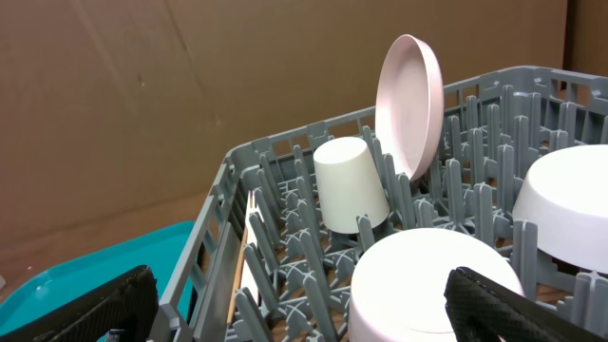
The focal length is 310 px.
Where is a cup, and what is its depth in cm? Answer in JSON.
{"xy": [349, 185], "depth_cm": 30.3}
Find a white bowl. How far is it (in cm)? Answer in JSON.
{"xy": [562, 203], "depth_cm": 22.1}
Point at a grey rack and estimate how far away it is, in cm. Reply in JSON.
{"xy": [522, 118], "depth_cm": 33.9}
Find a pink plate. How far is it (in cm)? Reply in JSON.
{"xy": [410, 85], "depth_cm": 39.4}
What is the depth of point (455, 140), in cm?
43.7
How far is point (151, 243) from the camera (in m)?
0.504
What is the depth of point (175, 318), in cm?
22.8
